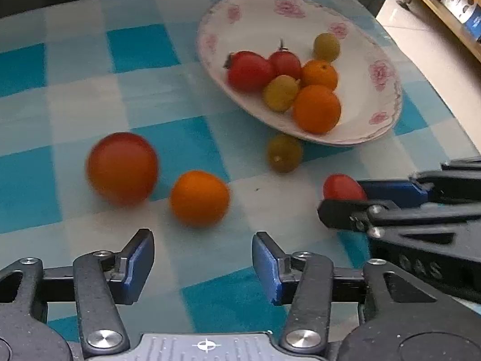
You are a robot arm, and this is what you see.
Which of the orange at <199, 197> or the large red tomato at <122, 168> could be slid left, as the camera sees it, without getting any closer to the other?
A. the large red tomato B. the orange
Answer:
A
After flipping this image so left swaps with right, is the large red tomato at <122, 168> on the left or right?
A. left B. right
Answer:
B
